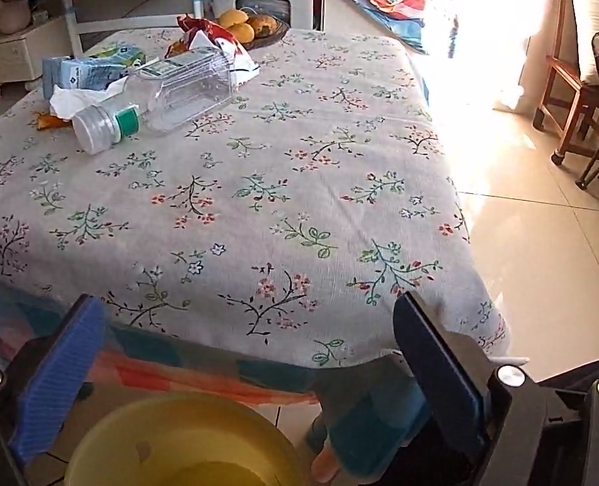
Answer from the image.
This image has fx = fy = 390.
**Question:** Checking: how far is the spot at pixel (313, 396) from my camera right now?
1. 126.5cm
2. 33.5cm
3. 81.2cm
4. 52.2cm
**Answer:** 2. 33.5cm

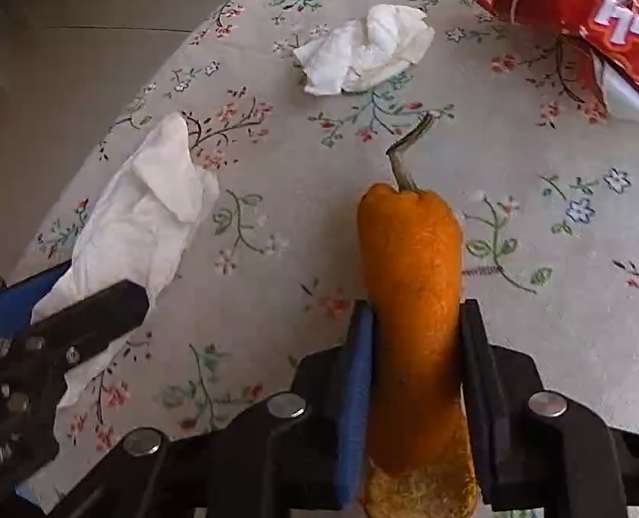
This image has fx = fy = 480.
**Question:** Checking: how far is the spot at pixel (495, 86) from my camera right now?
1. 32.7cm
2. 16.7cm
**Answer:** 2. 16.7cm

